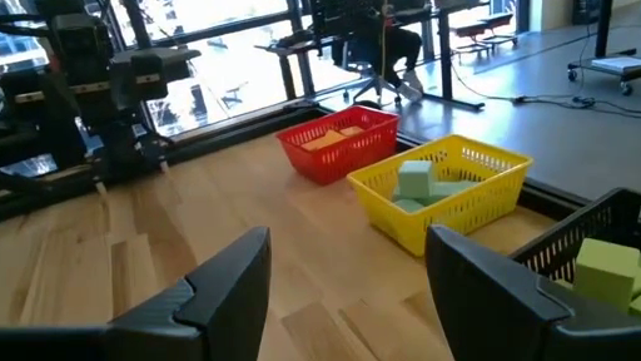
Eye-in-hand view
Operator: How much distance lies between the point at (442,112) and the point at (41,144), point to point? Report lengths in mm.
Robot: roughly 2945 mm
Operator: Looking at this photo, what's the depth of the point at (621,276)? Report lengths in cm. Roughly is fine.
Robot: roughly 24 cm
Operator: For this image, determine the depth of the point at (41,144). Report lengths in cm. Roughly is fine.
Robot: roughly 93 cm
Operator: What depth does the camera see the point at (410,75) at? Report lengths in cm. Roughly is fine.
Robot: roughly 370 cm
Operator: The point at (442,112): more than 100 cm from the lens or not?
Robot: yes
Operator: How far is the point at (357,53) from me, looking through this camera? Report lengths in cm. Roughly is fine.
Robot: roughly 297 cm
